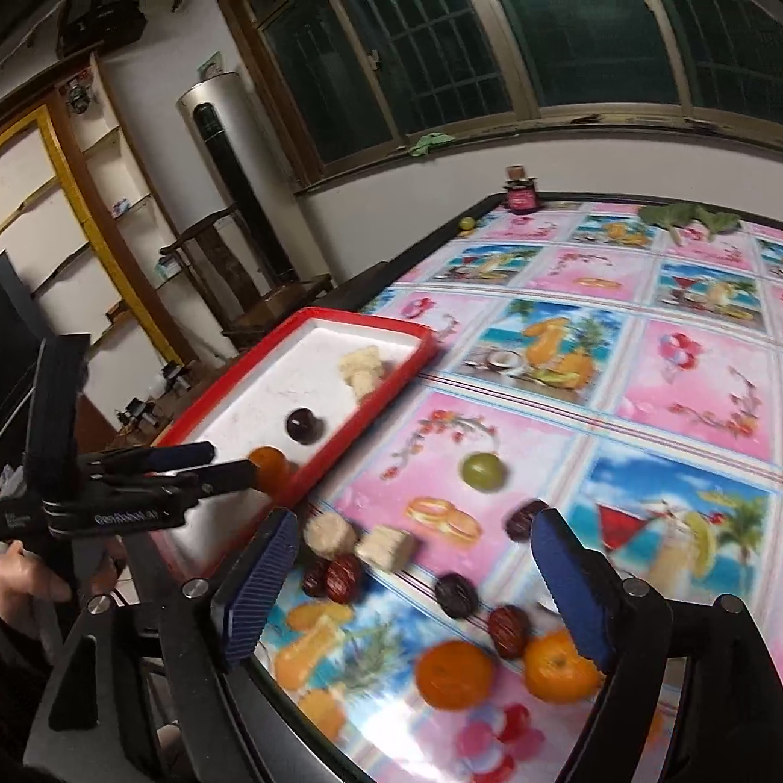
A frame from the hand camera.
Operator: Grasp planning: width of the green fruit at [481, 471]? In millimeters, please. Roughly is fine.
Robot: 29 mm
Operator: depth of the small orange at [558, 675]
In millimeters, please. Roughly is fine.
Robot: 115 mm
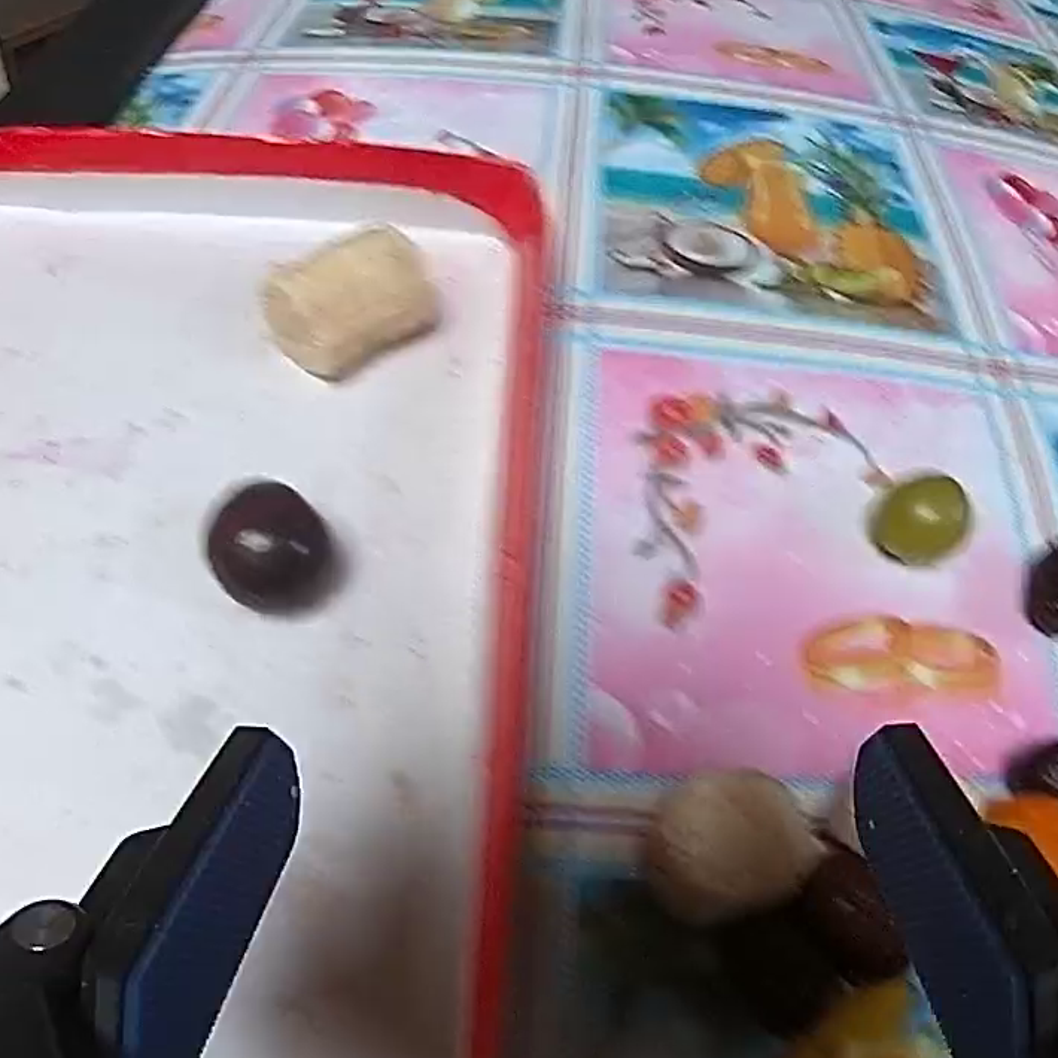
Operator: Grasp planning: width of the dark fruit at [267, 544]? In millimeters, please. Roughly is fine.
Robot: 29 mm
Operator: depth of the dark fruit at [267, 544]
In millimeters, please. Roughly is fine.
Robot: 185 mm
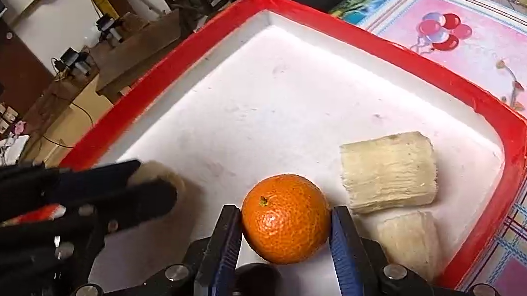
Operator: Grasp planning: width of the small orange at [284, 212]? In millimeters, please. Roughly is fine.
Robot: 33 mm
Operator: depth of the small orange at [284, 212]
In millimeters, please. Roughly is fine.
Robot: 107 mm
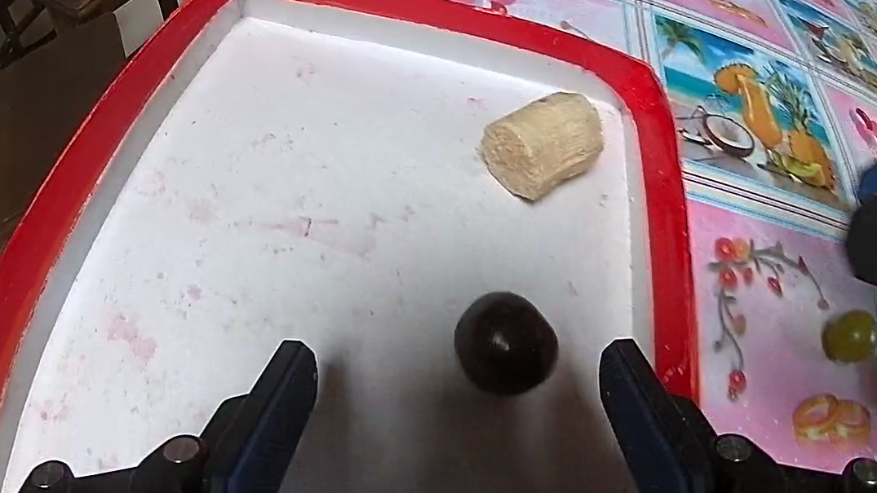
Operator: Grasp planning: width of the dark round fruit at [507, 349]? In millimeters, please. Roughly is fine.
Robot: 27 mm
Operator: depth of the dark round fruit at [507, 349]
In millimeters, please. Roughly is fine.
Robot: 131 mm
